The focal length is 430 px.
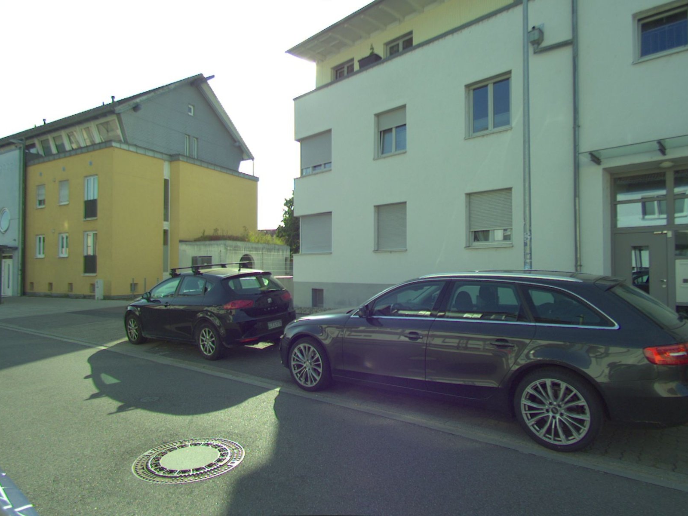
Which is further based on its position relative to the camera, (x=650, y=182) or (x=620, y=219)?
(x=650, y=182)

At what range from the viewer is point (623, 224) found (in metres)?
9.26

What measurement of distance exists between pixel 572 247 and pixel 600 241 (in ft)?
1.78

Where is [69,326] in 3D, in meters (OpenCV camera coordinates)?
(-7.42, 1.80, 11.35)

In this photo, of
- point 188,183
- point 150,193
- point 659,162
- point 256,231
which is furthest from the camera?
point 256,231

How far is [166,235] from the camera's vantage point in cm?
2386

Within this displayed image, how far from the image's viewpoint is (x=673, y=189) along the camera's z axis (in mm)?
10418

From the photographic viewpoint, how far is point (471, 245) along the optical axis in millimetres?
10878

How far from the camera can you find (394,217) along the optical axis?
41.7 feet

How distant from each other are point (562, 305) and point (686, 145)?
6.41 meters

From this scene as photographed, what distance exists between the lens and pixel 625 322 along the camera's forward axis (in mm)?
3458

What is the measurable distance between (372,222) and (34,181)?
72.4ft

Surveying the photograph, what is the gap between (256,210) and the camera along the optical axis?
29.4 m

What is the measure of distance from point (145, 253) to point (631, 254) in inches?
832

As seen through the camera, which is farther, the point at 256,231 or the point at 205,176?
the point at 256,231

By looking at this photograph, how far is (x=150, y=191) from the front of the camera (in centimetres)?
2274

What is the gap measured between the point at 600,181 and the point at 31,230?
2788cm

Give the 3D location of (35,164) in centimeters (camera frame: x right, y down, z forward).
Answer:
(-1780, -525, 2410)

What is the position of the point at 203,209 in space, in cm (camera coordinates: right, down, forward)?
(-835, -280, 2505)

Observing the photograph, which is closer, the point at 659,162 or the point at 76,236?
the point at 659,162

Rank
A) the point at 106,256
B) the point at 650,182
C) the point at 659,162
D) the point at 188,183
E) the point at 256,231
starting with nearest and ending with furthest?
the point at 659,162
the point at 650,182
the point at 106,256
the point at 188,183
the point at 256,231

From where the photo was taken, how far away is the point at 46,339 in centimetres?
926

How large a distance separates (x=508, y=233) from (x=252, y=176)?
2144 centimetres
